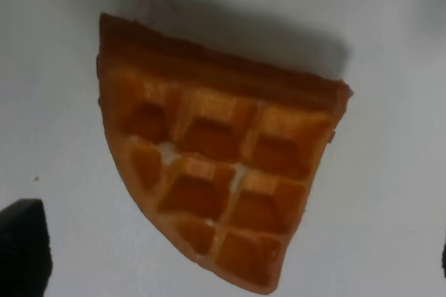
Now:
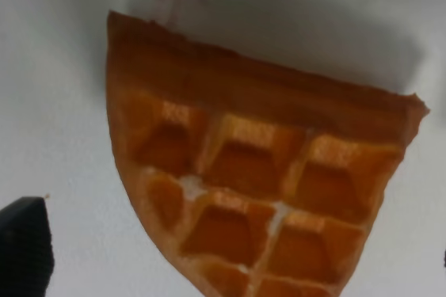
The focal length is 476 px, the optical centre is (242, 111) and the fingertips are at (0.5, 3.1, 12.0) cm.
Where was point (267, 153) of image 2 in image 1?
[228, 127]
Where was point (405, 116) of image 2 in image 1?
[335, 96]
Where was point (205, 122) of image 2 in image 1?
[178, 98]
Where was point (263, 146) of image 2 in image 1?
[225, 122]
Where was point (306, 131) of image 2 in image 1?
[257, 103]
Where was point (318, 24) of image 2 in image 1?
[267, 28]
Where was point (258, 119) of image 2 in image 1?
[220, 96]
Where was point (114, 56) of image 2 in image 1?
[105, 46]
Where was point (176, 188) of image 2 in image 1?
[155, 154]
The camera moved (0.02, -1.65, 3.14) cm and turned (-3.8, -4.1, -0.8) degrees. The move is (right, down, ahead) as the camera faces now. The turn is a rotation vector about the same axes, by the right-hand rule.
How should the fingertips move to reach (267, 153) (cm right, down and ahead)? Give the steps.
In image 1: (228, 127)
Lens distortion: small
Without the rotation = (228, 127) rotated by (3.8, 4.1, 0.8) degrees = (262, 95)
Parallax in y = 95 - 153 = -58 px
Pixels from centre = 95 - 111 = -16 px
Depth = (focal length * move down - pixels from centre * move ahead) / parallax = (476 * (-1.65) - (-16) * 3.14) / (-58) = (-785.4 - (-50.24)) / (-58) = -735.16 / (-58) = 12.7 cm
Right of the camera = (x - centre x) * depth / focal length = (267 - 242) * 12.7 / 476 = 0.7 cm
Down from the camera = (y - centre y) * depth / focal length = (153 - 111) * 12.7 / 476 = 1.1 cm
From the fingertips = (right, down, depth) - fingertips = (0.7, 1.1, 12.7) - (0.5, 3.1, 12.0) = (0.2, -2.0, 0.7) cm
Would the fingertips close on that exact spot? maybe
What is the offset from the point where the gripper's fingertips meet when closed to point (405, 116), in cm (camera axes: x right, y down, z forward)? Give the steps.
In image 1: (335, 96)
Lens distortion: small
Without the rotation = (335, 96) rotated by (3.8, 4.1, 0.8) degrees = (372, 65)
Parallax in y = 65 - 116 = -51 px
Pixels from centre = 65 - 111 = -46 px
Depth = (focal length * move down - pixels from centre * move ahead) / parallax = (476 * (-1.65) - (-46) * 3.14) / (-51) = (-785.4 - (-144.44)) / (-51) = -640.96 / (-51) = 12.6 cm
Right of the camera = (x - centre x) * depth / focal length = (405 - 242) * 12.6 / 476 = 4.3 cm
Down from the camera = (y - centre y) * depth / focal length = (116 - 111) * 12.6 / 476 = 0.1 cm
From the fingertips = (right, down, depth) - fingertips = (4.3, 0.1, 12.6) - (0.5, 3.1, 12.0) = (3.8, -3.0, 0.6) cm
Would the fingertips close on that exact spot? no
